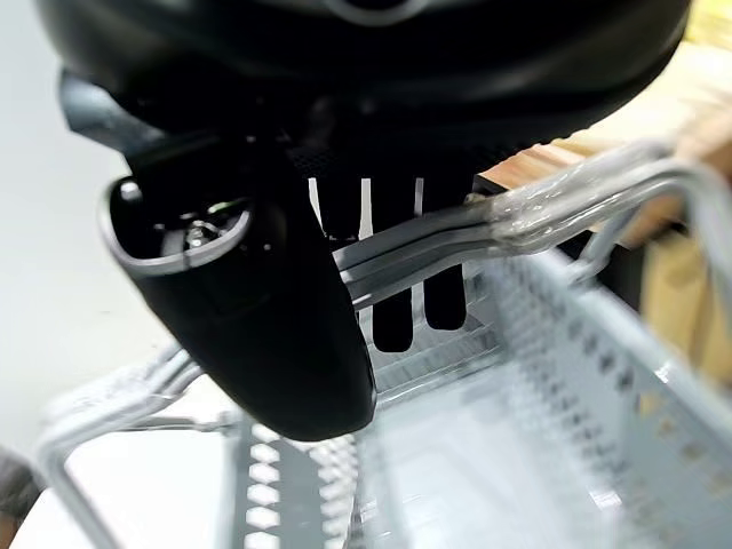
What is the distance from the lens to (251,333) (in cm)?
6.5

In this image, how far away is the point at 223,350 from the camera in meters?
0.067

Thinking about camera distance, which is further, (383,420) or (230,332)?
(383,420)

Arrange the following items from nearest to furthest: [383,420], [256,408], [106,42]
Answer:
[106,42], [256,408], [383,420]

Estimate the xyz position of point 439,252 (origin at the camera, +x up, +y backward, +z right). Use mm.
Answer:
(10, -99, 22)

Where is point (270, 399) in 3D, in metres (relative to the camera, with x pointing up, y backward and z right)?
(-0.027, -0.081, -0.022)

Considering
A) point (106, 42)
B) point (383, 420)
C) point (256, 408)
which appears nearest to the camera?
point (106, 42)

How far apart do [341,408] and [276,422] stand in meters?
0.017

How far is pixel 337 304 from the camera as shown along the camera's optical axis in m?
0.078

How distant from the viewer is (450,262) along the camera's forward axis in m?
0.101

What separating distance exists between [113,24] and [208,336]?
1.86 inches

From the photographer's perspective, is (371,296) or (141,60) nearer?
(141,60)

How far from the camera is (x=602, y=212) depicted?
0.389ft

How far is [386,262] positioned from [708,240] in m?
0.136

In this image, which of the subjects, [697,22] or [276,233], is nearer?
[276,233]

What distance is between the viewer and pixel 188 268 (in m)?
0.055

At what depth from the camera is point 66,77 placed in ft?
0.198

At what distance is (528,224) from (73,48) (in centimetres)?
10.5

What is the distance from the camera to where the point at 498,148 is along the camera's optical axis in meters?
0.069

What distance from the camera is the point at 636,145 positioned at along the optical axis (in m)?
0.125

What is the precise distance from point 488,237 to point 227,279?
0.074 m

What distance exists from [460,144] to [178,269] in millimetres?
55

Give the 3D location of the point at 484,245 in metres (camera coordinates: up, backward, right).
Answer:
(0.012, -0.101, 0.035)
